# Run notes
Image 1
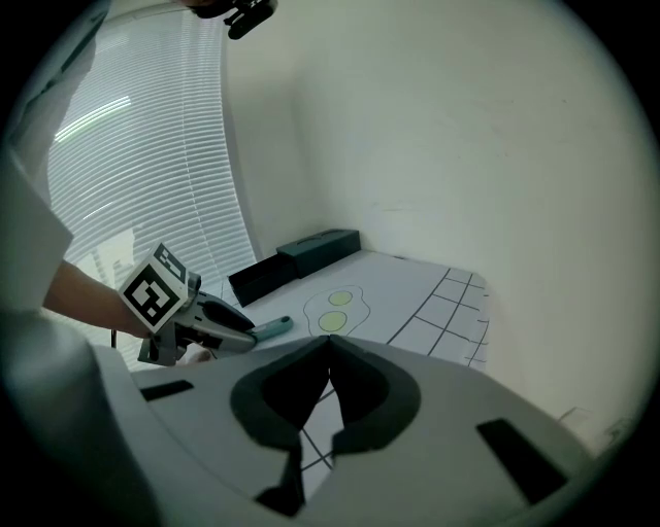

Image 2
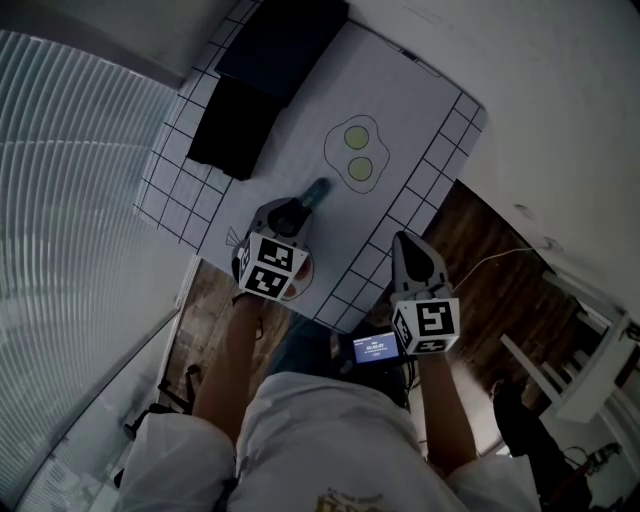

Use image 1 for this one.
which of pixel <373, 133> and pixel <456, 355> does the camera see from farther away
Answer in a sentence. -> My answer is pixel <373, 133>.
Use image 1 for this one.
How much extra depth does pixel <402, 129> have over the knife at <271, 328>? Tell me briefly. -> Estimated 3.7 cm.
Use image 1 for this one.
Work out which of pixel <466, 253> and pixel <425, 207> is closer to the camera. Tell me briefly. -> Closer: pixel <466, 253>
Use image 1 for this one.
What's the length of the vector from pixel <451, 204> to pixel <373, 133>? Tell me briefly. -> Roughly 25.6 cm in a straight line.
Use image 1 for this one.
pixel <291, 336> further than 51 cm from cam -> No
